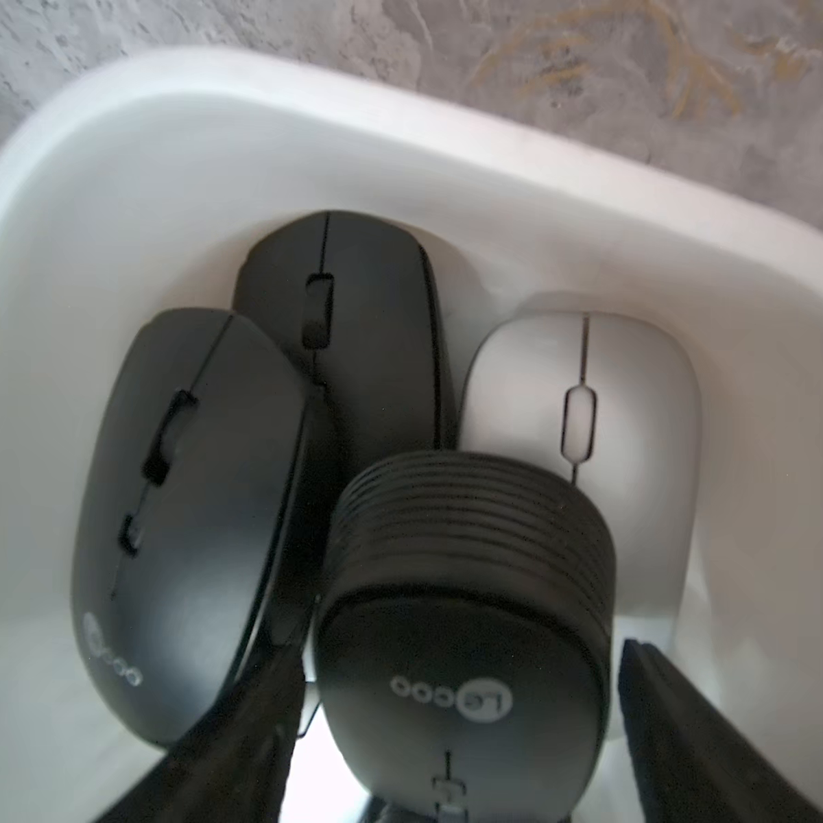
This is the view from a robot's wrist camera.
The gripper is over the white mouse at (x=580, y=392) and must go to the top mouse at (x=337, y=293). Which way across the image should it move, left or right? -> Left.
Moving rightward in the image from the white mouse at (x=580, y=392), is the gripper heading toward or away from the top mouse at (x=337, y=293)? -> Away from.
